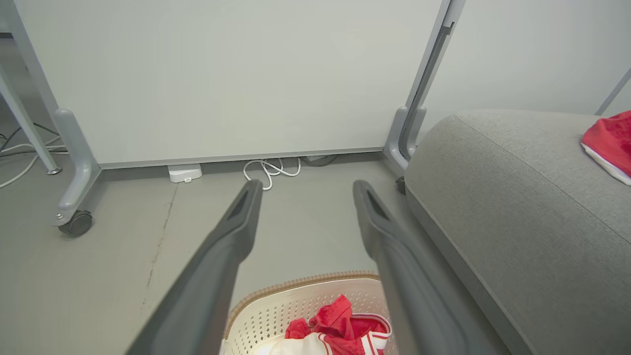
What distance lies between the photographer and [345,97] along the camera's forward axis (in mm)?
736

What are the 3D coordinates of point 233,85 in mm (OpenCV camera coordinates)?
(-216, -221, 625)

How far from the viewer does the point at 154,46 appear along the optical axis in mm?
525

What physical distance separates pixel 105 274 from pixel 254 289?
0.323 meters

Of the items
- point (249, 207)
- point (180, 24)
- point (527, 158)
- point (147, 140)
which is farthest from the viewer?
point (147, 140)

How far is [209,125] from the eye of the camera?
675mm

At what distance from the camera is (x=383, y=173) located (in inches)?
35.53

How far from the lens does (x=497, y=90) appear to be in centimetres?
88.5

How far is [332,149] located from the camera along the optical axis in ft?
2.795

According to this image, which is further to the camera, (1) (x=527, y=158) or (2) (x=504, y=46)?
(2) (x=504, y=46)

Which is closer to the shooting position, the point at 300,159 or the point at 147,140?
the point at 147,140

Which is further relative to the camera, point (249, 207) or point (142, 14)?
point (142, 14)

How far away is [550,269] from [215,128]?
2.529 ft

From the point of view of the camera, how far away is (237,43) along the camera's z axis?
56.8 centimetres

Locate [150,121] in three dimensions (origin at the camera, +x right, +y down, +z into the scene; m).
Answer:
(-0.436, -0.128, 0.622)

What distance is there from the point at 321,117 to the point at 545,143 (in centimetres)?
53.6

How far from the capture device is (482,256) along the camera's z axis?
446 mm

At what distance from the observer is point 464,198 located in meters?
0.487

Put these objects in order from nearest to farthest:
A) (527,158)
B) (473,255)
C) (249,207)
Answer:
(249,207) → (527,158) → (473,255)

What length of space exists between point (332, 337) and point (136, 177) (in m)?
0.734

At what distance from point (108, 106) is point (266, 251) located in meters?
0.529

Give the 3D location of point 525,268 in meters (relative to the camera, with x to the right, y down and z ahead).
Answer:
(0.335, 0.159, 0.370)

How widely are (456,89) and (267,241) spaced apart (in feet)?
2.637
